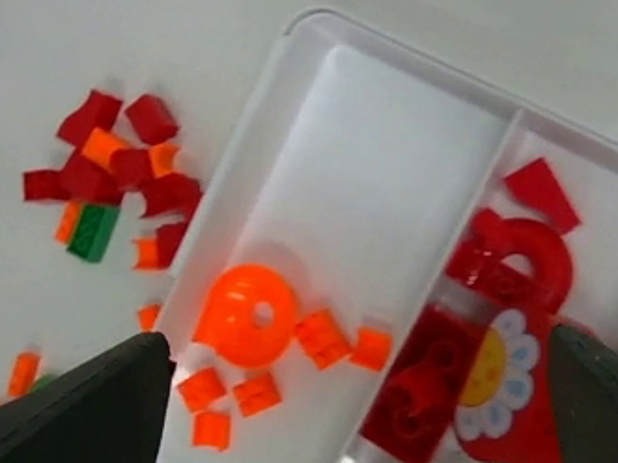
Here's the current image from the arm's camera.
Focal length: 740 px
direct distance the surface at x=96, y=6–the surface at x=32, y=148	8.4 centimeters
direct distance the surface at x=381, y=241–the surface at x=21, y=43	23.6 centimeters
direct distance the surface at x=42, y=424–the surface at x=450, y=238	24.4 centimeters
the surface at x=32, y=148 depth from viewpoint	41.8 centimeters
